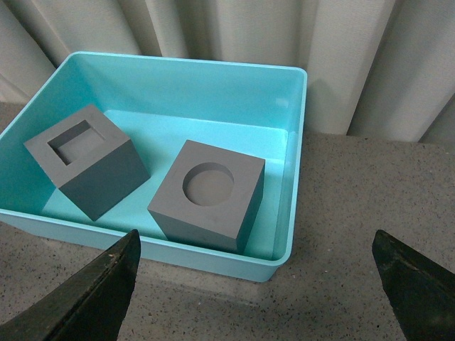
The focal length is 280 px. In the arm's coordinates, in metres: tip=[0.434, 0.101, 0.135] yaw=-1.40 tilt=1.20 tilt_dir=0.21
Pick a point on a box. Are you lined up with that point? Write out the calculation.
Box: pixel (237, 106)
Where the gripper would land if it went straight down: (256, 339)
Error right in the picture ≈ -0.011 m
Error up in the picture ≈ 0.282 m
Picture right, in the arm's axes = (cos(yaw), sin(yaw)) = (cos(-1.40), sin(-1.40)) = (0.170, -0.985)
Picture up, in the arm's axes = (-sin(yaw), cos(yaw)) = (0.985, 0.170)
Move = error right × picture right + error up × picture up = -0.011 × (0.170, -0.985) + 0.282 × (0.985, 0.170) = (0.276, 0.059) m
Target = tip + move = (0.434, 0.101) + (0.276, 0.059) = (0.710, 0.160) m
Distance to move = √(0.276² + 0.059²) = 0.282 m
Lined up (within 0.02 m)? 0.282 ≥ 0.02, so no
